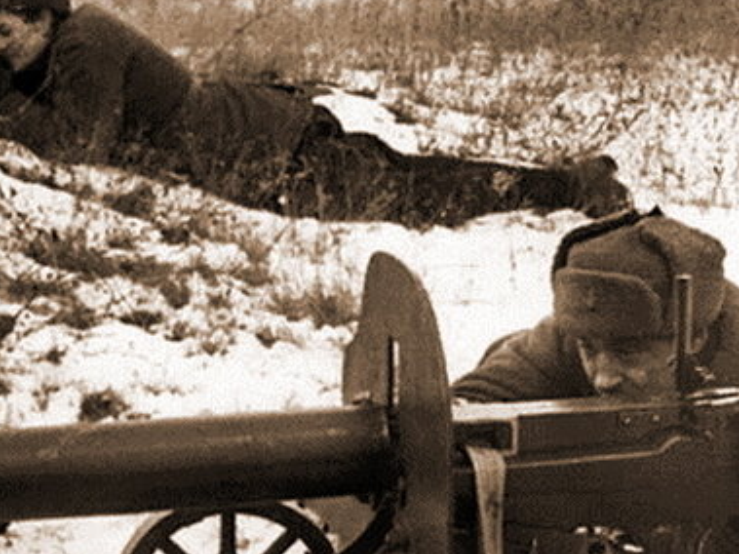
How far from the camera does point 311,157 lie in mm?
7601

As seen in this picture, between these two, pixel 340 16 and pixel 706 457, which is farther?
pixel 340 16

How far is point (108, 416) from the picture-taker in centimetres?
523

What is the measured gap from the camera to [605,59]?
36.5ft

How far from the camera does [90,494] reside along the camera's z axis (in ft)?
10.5

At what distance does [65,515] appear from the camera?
3.21 metres

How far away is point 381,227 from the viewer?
7.23 meters

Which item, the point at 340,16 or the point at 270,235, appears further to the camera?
the point at 340,16

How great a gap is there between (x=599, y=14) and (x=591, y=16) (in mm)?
141

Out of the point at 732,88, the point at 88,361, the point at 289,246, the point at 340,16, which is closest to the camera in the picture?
the point at 88,361

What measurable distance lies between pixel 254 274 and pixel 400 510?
124 inches

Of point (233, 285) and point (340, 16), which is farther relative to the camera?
point (340, 16)

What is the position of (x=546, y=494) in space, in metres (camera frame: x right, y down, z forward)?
(0.36, 0.44, 3.35)

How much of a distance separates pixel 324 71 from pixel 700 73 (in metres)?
2.62

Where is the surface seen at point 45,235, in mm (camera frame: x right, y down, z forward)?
(-1272, -165, 6379)

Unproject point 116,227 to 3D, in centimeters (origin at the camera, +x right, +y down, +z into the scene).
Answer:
(-104, -20, 666)

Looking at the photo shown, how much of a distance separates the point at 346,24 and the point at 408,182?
5.50 meters

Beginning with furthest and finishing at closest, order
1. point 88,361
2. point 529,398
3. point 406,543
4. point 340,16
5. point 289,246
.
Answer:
point 340,16
point 289,246
point 88,361
point 529,398
point 406,543

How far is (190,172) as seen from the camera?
7539 mm

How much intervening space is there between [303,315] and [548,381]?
7.02 ft

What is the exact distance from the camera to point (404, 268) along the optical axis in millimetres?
3230

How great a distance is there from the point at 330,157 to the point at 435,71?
312 cm

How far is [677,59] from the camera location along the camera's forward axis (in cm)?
1147
